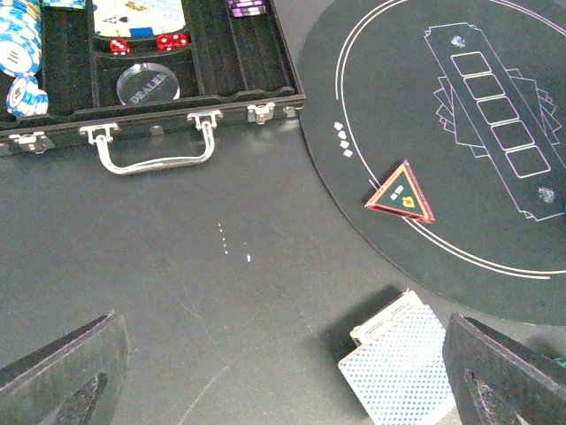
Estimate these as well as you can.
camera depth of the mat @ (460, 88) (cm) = 41.6
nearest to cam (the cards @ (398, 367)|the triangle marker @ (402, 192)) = cards
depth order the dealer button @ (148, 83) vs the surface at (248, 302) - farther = dealer button @ (148, 83)
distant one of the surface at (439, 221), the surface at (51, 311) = surface at (439, 221)
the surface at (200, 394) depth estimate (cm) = 27.1
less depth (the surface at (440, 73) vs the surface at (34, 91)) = surface at (34, 91)
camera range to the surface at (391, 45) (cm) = 42.7
